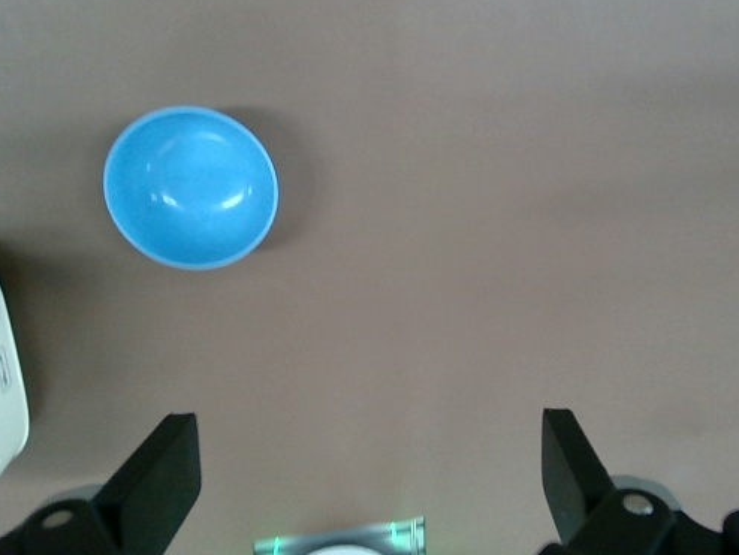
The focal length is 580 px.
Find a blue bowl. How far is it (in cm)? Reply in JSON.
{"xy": [190, 187], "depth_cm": 50.9}
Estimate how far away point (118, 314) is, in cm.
54.6
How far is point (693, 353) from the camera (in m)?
0.658
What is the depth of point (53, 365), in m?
0.550
